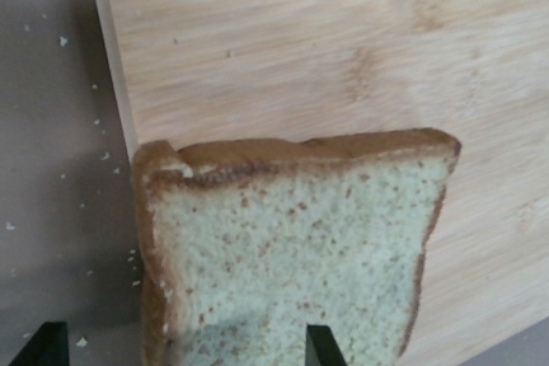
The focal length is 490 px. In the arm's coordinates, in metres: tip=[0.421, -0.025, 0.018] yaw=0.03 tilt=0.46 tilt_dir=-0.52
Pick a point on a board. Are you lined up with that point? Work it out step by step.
Board: pixel (298, 3)
Where the gripper would land: (190, 343)
Gap right in the picture ≈ 0.041 m
Gap up in the picture ≈ 0.107 m
Picture right, in the arm's axes = (cos(yaw), sin(yaw)) = (cos(0.03), sin(0.03)) = (1.000, 0.030)
Picture up, in the arm's axes = (-sin(yaw), cos(yaw)) = (-0.030, 1.000)
Move = gap right × picture right + gap up × picture up = 0.041 × (1.000, 0.030) + 0.107 × (-0.030, 1.000) = (0.038, 0.108) m
Target = tip + move = (0.421, -0.025) + (0.038, 0.108) = (0.459, 0.083) m
Length of the move = √(0.038² + 0.108²) = 0.114 m
Lined up (within 0.02 m)? 0.114 ≥ 0.02, so no
